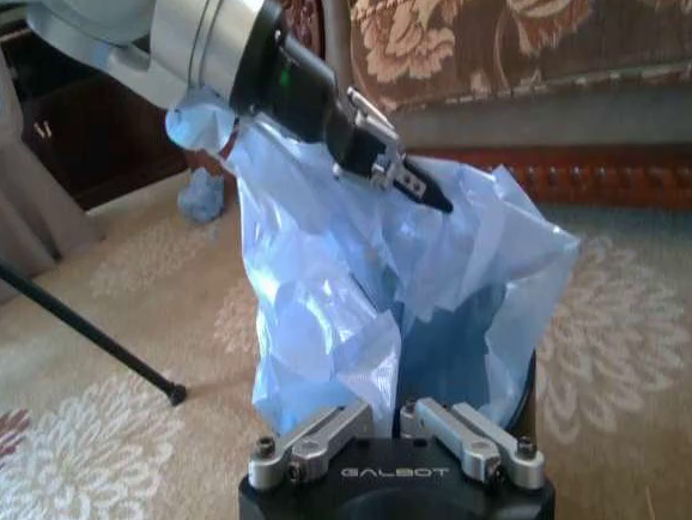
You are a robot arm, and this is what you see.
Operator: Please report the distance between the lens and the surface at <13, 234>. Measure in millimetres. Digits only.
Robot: 1427
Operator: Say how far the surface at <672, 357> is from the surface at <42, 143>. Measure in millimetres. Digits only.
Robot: 2346
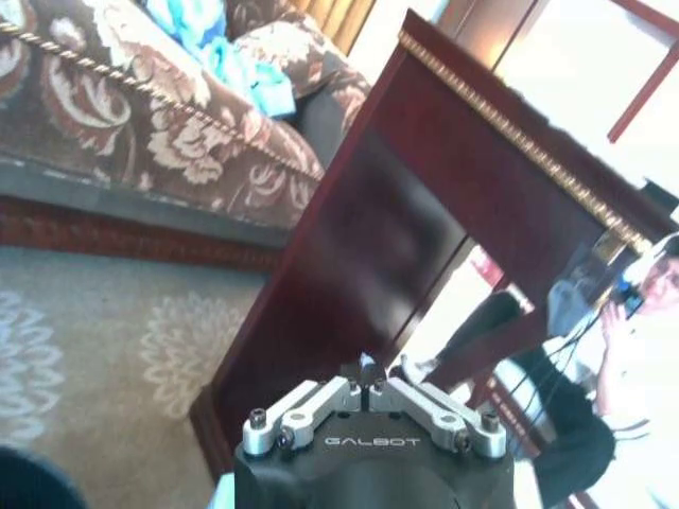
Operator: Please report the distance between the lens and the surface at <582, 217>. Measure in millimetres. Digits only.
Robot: 491
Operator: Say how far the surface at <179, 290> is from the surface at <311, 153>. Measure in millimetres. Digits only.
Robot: 532
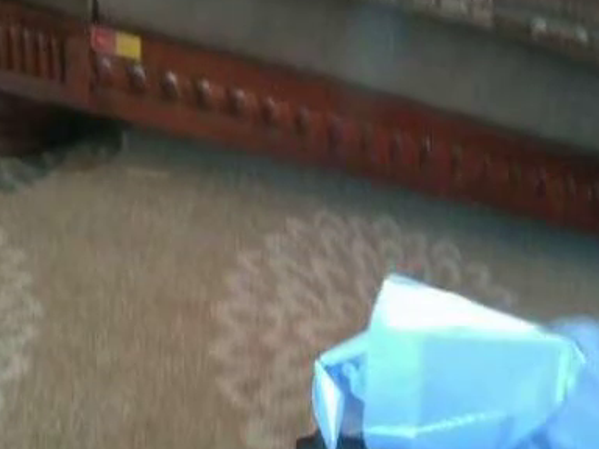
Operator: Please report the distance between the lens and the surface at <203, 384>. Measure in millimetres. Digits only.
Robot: 476
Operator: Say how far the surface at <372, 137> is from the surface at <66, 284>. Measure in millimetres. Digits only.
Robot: 369
